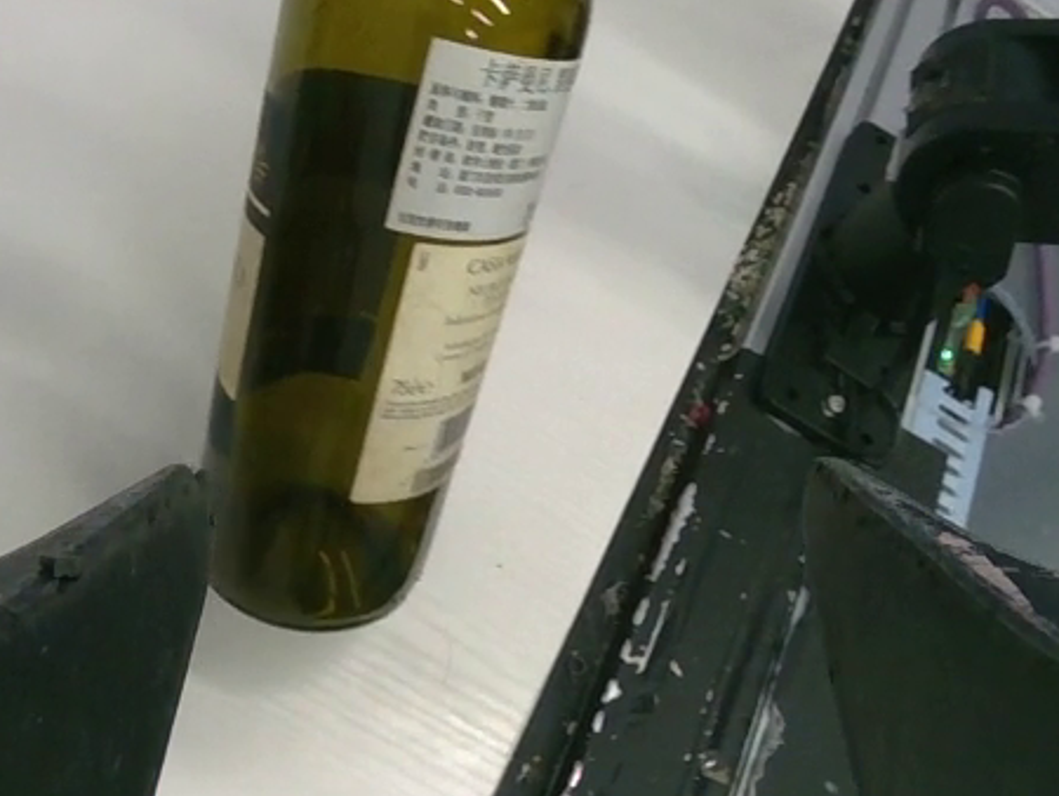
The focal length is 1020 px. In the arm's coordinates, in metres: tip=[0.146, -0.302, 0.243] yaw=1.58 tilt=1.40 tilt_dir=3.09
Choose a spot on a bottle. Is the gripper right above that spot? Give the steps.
Bottle: at (436, 8)
Going straight down, the gripper lands at: (308, 734)
Gap right in the image ≈ -0.009 m, ignoring height (the point only appears right of the landing spot because of the viewpoint)
Gap up in the image ≈ 0.116 m
Image right, in the arm's axes = (cos(yaw), sin(yaw)) = (cos(1.58), sin(1.58)) = (-0.009, 1.000)
Image up, in the arm's axes = (-sin(yaw), cos(yaw)) = (-1.000, -0.009)
Move = gap right · image right + gap up · image up = -0.009 · (-0.009, 1.000) + 0.116 · (-1.000, -0.009) = (-0.116, -0.010) m
Target = tip + move = (0.146, -0.302) + (-0.116, -0.010) = (0.030, -0.312) m
Length of the move = √((-0.116)² + (-0.010)²) = 0.116 m
Lined up (within 0.02 m)? 0.116 ≥ 0.02, so no
